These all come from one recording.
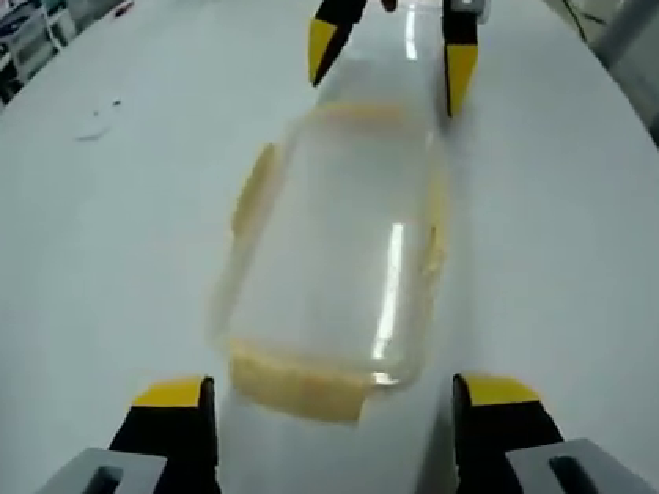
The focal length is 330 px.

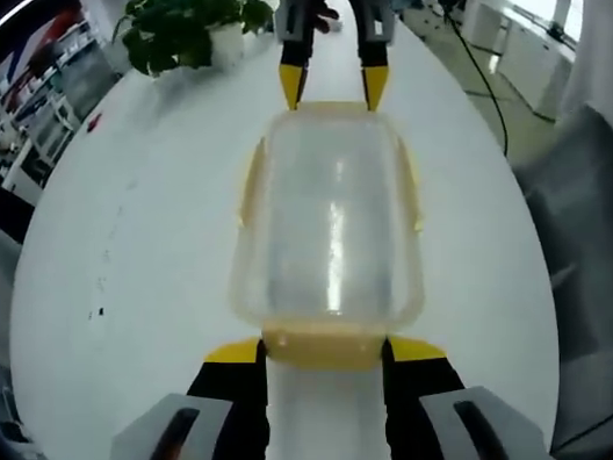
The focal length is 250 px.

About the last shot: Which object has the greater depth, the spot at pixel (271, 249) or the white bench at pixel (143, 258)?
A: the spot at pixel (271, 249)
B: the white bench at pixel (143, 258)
B
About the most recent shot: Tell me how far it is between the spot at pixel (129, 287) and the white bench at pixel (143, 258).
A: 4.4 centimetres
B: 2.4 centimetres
A
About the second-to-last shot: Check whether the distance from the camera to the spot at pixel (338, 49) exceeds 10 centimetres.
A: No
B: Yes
B
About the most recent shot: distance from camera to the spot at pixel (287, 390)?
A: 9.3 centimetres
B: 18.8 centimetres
B
